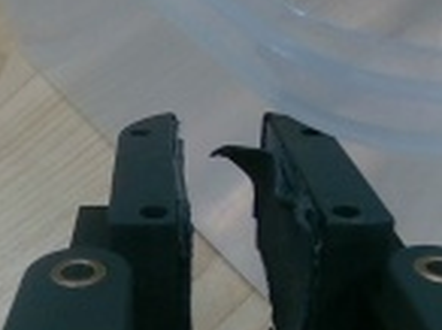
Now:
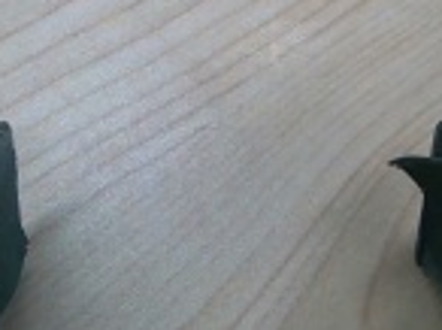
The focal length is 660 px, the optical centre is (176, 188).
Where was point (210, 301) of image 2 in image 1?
out of view
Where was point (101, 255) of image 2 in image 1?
out of view
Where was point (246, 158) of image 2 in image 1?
out of view
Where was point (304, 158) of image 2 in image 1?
out of view
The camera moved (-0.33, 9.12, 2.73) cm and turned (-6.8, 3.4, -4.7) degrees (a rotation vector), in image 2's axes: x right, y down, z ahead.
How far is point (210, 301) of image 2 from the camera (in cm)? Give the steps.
Same point in image 1: out of view, so can't triangulate
Estimated depth ≈ 11.0 cm
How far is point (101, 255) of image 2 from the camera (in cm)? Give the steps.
Same point in image 1: out of view, so can't triangulate
Estimated depth ≈ 11.3 cm
